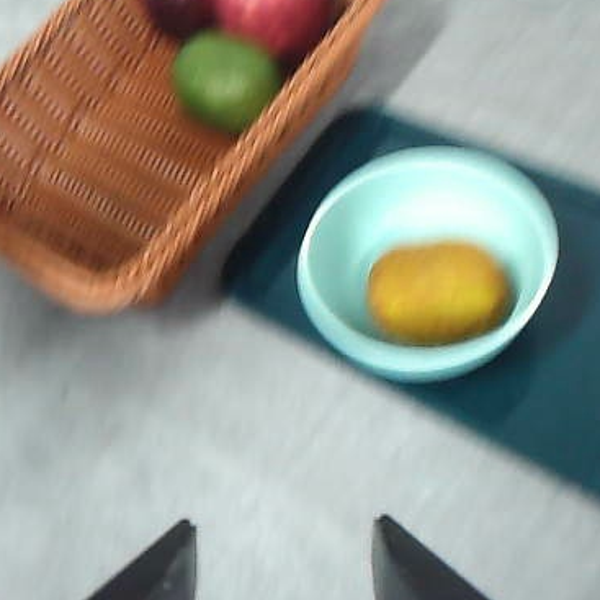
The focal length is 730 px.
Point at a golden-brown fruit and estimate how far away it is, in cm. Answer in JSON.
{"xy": [440, 291], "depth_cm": 35.6}
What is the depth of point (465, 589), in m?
0.095
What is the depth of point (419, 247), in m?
0.373
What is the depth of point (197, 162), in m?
0.476
